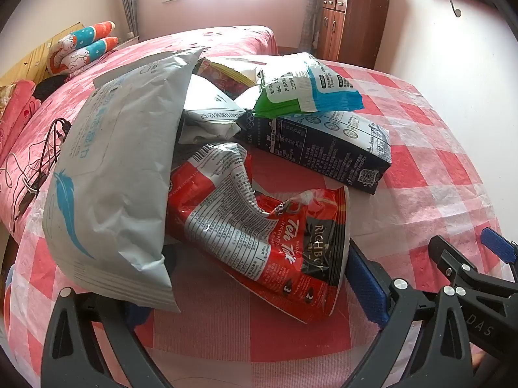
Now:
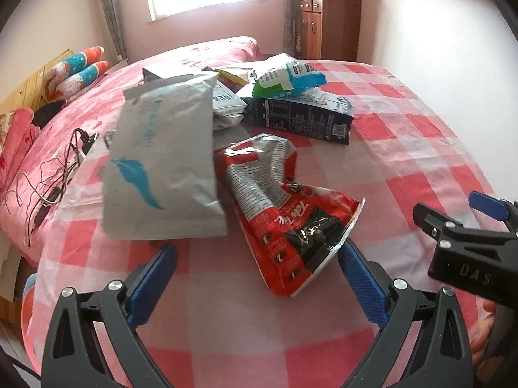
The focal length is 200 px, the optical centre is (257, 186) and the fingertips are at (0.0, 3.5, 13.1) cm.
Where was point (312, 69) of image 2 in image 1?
[345, 83]
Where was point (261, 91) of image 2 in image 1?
[269, 107]
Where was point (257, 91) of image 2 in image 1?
[262, 105]
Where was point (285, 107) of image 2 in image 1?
[299, 132]
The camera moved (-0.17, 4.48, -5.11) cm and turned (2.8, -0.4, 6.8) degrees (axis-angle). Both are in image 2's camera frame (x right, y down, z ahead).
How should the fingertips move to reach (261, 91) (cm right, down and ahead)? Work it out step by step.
Same point in image 1: (269, 107)
Lens distortion: too large to triangulate
Estimated depth ≈ 17.2 cm
Right of the camera ≈ 0.4 cm
Down from the camera ≈ -8.9 cm
Offset = (right, down, depth) − fingertips = (0.4, -8.9, 17.2) − (0.0, 3.5, 13.1) = (0.4, -12.4, 4.1) cm
Would the fingertips close on that exact spot? no
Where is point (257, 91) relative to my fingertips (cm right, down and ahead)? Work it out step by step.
Same point in image 1: (262, 105)
Lens distortion: too large to triangulate
Estimated depth ≈ 17.3 cm
Right of the camera ≈ 0.0 cm
Down from the camera ≈ -8.9 cm
Offset = (right, down, depth) − fingertips = (0.0, -8.9, 17.3) − (0.0, 3.5, 13.1) = (0.0, -12.4, 4.2) cm
Would the fingertips close on that exact spot? no
